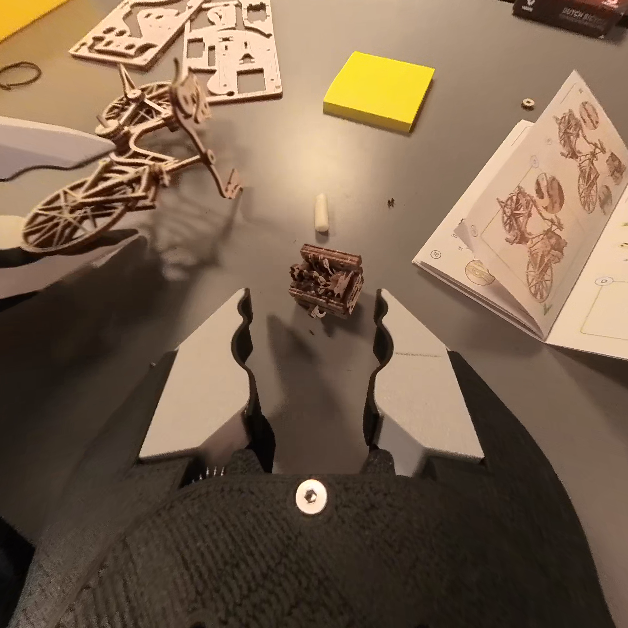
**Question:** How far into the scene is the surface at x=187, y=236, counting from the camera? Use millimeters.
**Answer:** 186

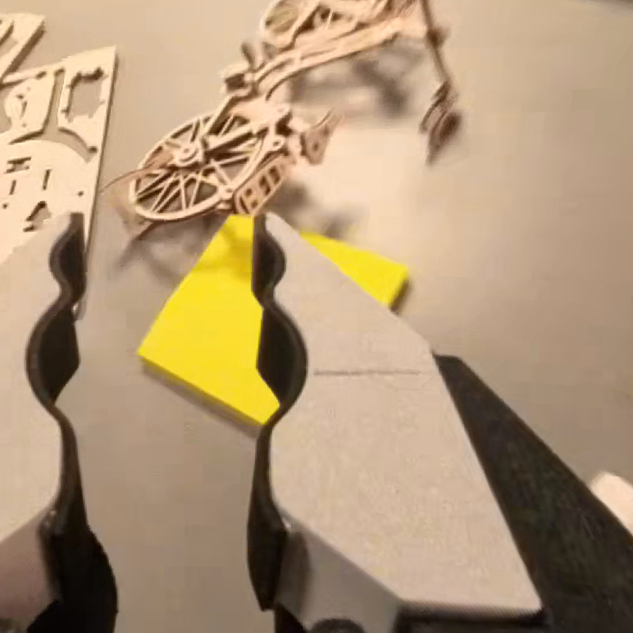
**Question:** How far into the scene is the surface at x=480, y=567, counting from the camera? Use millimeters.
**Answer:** 73

